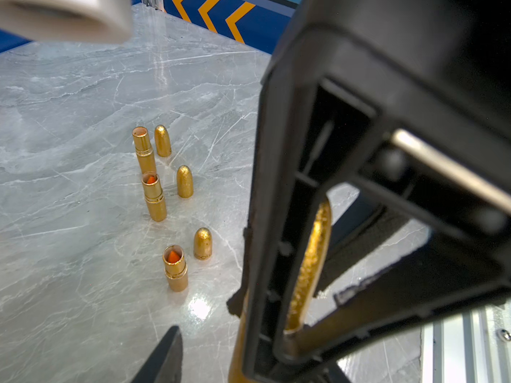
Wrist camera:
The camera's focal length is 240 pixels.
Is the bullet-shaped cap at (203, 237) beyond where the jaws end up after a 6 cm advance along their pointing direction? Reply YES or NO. YES
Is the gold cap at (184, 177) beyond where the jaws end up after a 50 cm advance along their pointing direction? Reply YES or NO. NO
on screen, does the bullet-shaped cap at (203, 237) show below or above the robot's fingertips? Above
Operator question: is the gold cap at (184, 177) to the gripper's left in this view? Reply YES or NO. YES
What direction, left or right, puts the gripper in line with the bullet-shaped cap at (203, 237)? Left
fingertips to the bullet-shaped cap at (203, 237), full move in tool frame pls 3.5 cm to the left / 4.6 cm down / 12.7 cm forward
